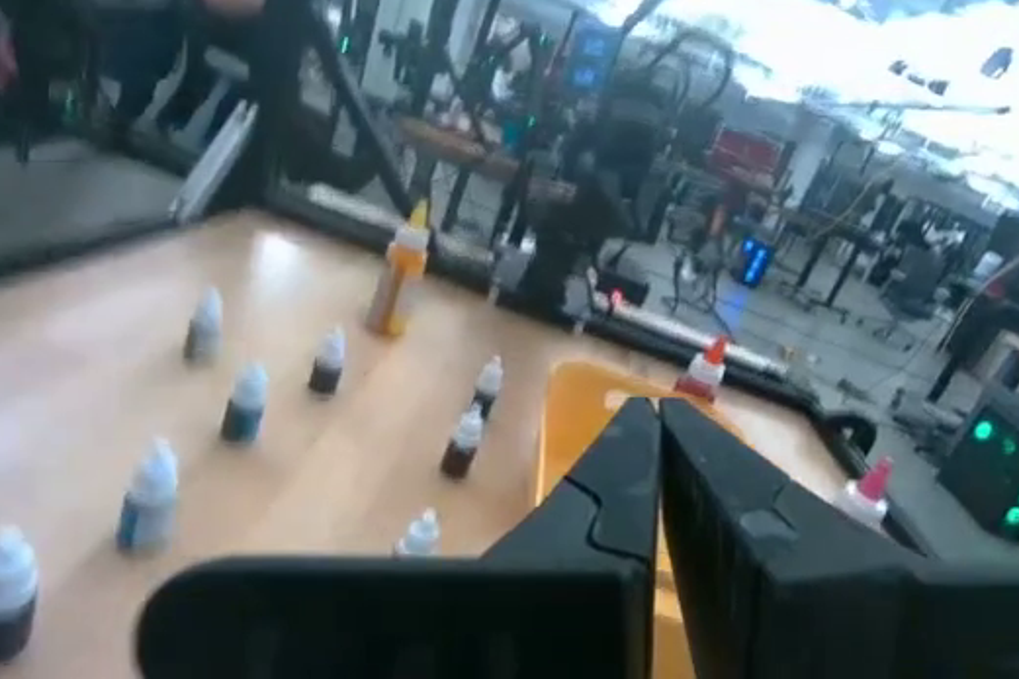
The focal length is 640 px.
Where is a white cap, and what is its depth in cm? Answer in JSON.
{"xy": [6, 574], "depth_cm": 20.7}
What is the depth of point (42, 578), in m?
0.247
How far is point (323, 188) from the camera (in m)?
0.813
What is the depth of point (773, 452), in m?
0.655
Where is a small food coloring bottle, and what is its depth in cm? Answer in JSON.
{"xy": [145, 523], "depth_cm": 27.3}
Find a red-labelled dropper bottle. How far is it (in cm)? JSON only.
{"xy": [863, 496], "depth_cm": 38.6}
